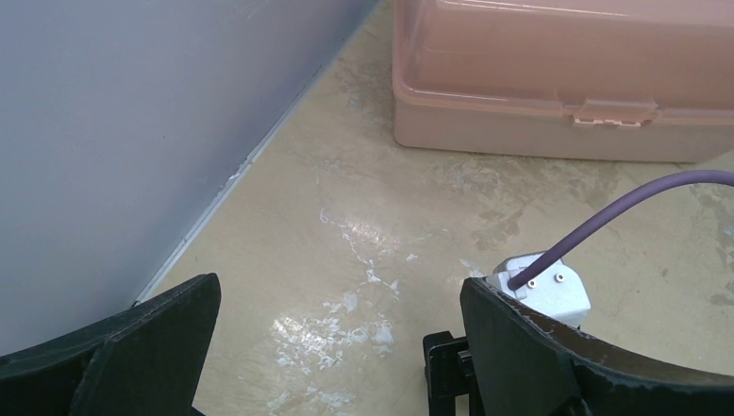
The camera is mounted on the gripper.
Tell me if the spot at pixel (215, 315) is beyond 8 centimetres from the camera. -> yes
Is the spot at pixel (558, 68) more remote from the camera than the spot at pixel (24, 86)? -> yes
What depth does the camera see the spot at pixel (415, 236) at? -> 46.1 centimetres
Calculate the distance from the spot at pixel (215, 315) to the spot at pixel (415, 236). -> 33.8 centimetres
